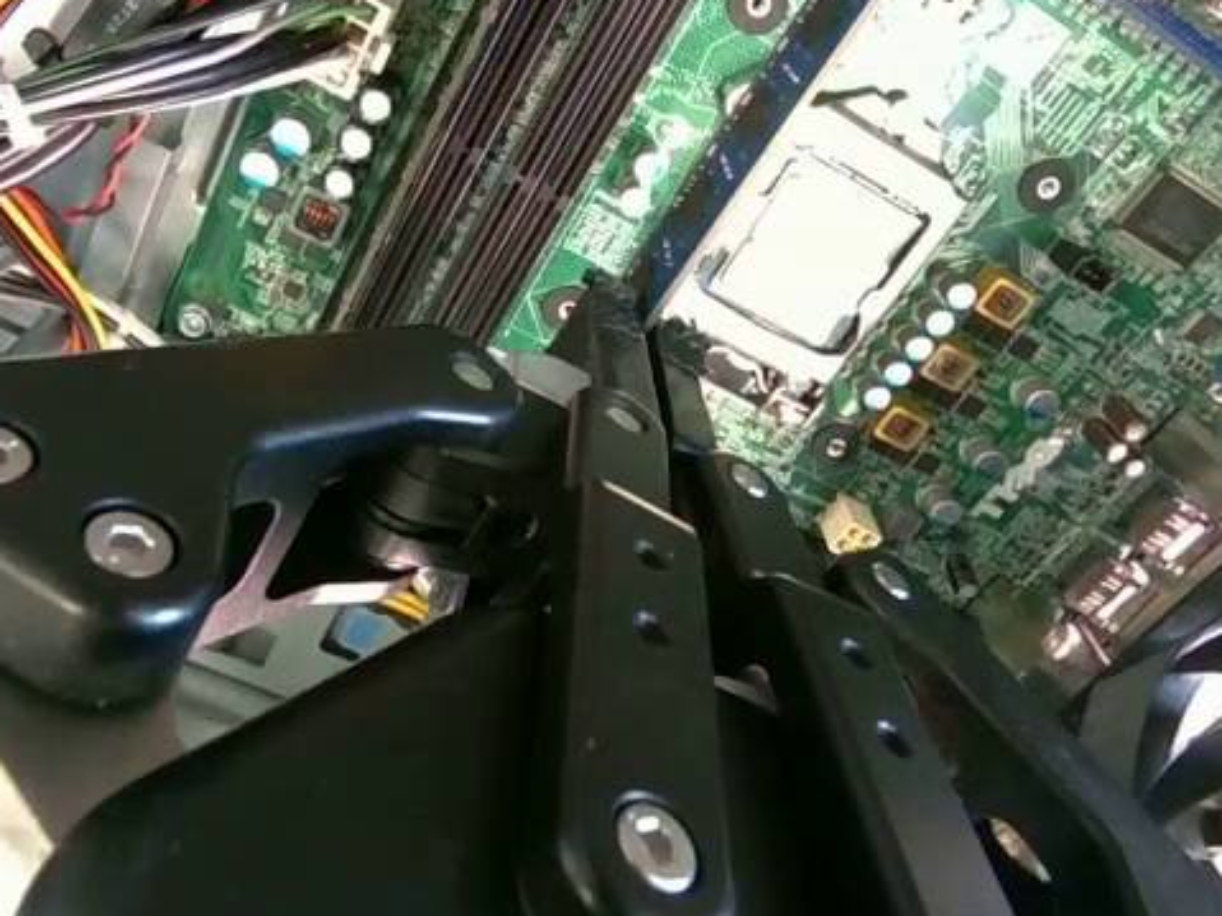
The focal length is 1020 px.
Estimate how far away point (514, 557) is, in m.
0.105
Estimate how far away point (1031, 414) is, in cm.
23.8
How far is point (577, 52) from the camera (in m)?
0.196
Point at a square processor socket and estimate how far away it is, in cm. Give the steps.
Position in the image: (843, 213)
Opposite edges: (746, 352), (894, 138)
Size in pixels = sqrt((894 - 746)^2 + (352 - 138)^2) = 260 px
Physical size: about 5.4 cm
Distance = focal length * physical size / size in pixels = 1020 * 5.4 / 260 = 21.2 cm
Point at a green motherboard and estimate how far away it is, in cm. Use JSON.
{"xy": [1047, 424], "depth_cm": 24.3}
